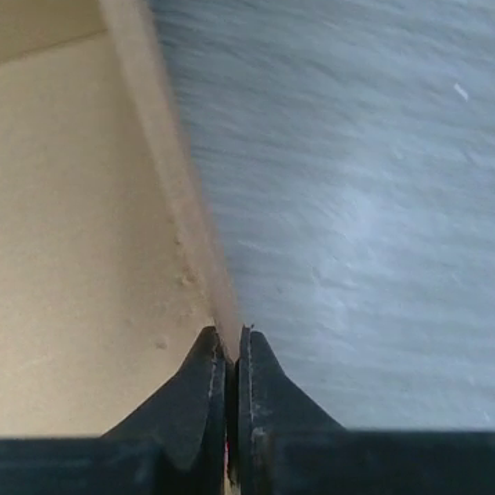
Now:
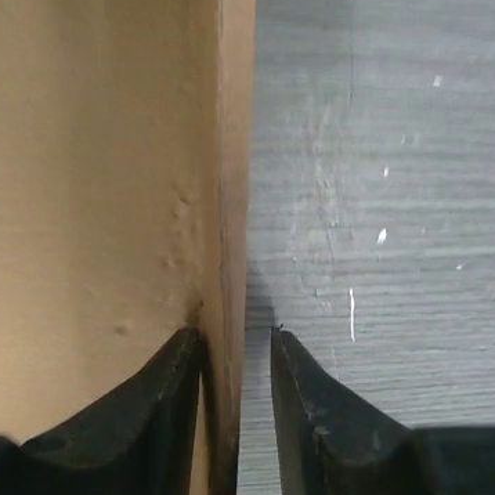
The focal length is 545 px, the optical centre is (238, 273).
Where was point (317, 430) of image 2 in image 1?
on the gripper
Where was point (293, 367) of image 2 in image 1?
on the gripper
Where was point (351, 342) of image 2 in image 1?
hidden
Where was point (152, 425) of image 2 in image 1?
on the gripper
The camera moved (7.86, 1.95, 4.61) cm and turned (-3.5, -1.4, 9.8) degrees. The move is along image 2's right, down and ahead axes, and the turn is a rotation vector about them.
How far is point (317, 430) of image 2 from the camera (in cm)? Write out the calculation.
In image 1: it moves with the camera, so can't triangulate
Estimated depth ≈ 7.9 cm
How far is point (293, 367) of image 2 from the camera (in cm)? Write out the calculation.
In image 1: it moves with the camera, so can't triangulate
Estimated depth ≈ 11.2 cm
